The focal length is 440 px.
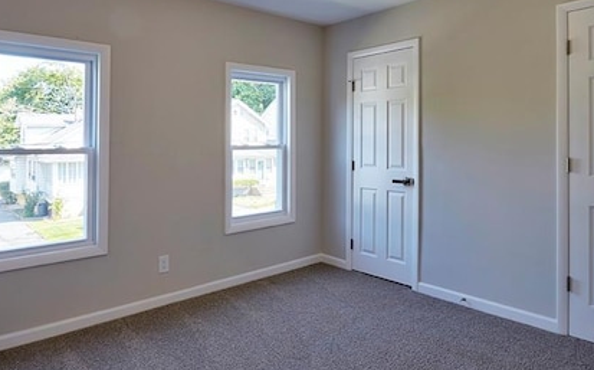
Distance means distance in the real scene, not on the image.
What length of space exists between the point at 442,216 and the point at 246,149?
1.87 m

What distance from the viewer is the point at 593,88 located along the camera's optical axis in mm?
2842

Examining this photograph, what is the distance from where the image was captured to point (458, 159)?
3608mm

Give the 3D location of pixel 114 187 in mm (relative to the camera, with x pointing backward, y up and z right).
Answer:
(-3273, -15, -1354)

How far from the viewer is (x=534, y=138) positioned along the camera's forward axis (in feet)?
10.3

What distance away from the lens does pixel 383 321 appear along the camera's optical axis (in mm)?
3321

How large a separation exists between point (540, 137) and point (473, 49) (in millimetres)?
854

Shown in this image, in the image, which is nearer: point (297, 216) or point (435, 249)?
point (435, 249)

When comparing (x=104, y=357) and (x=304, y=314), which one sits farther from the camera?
(x=304, y=314)

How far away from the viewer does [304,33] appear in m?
4.48

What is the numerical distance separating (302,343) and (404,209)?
1.64 metres

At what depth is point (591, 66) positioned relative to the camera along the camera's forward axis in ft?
9.30

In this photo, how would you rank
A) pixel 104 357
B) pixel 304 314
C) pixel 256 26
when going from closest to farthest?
pixel 104 357 → pixel 304 314 → pixel 256 26

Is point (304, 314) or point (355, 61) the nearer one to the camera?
point (304, 314)

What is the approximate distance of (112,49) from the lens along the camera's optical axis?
3178 millimetres

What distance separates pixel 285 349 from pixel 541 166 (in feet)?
7.11

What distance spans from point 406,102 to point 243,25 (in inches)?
65.0

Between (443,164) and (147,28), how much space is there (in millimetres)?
2638

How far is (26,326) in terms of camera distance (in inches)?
116

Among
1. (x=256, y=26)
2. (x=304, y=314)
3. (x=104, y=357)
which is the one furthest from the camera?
(x=256, y=26)

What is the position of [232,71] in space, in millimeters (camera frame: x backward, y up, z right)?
(-3933, 1036, -587)

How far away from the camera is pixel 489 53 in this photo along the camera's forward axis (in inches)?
131

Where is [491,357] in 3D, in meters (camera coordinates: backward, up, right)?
(-2.78, -1.05, 1.19)
